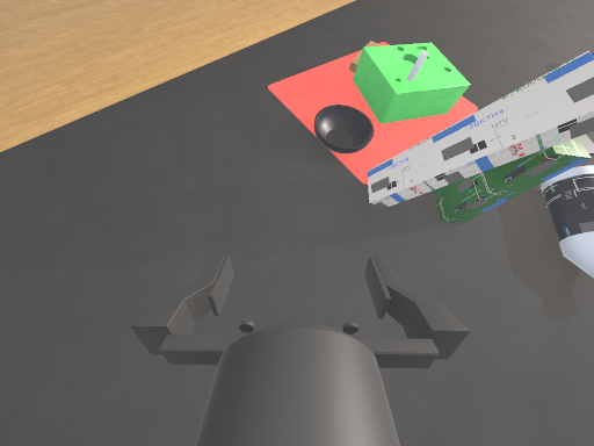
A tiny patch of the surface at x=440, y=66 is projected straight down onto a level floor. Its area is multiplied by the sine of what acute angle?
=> 88°
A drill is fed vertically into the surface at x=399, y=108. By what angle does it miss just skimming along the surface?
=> 0°
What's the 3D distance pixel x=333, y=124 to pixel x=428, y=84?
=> 0.172 m
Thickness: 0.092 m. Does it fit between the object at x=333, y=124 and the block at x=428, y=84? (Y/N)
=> N
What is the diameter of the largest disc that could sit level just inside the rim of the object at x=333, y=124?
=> 0.091 m
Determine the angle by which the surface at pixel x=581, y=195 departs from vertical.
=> 35°
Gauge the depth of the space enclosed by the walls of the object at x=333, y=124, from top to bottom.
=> 0.028 m
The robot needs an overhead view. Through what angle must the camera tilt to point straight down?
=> 25°
